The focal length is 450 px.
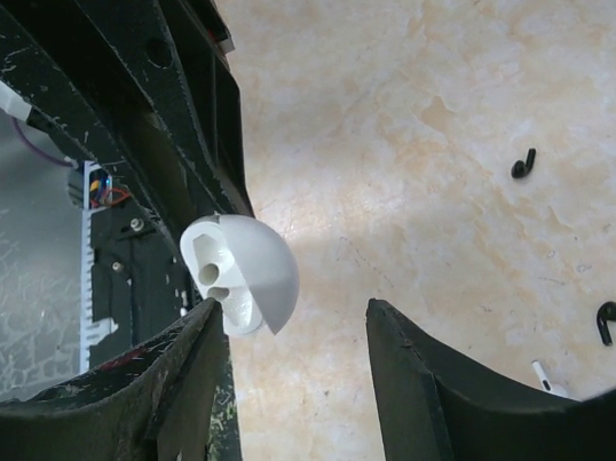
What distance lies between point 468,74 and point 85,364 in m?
0.484

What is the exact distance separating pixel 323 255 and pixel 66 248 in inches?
12.21

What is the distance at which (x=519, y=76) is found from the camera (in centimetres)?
42.2

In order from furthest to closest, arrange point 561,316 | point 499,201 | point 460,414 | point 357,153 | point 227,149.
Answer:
point 357,153 > point 499,201 > point 561,316 > point 227,149 > point 460,414

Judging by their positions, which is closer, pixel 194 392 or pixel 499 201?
pixel 194 392

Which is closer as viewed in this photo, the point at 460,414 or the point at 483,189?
the point at 460,414

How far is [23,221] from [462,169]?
0.518 metres

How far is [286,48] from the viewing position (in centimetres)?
52.4

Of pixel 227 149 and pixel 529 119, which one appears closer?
pixel 227 149

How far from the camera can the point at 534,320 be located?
13.70 inches

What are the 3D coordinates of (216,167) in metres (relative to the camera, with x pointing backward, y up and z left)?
(-0.165, 0.023, 0.033)

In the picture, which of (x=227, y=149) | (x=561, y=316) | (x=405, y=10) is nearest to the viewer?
(x=227, y=149)

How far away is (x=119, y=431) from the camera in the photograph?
0.202 feet

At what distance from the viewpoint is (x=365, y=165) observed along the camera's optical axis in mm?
441

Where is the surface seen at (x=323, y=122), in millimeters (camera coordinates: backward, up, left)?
(-473, 112, -16)

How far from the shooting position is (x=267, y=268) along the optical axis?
0.151 m

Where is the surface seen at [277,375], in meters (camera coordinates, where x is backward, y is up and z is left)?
(-0.397, -0.130, 0.027)

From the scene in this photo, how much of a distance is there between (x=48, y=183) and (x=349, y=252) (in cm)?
40.4

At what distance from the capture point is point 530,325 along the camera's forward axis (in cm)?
34.7

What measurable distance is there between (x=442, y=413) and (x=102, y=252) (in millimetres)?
495

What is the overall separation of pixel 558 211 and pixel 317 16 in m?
0.341

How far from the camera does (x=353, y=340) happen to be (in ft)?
1.269

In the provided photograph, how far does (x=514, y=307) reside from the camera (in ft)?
1.166
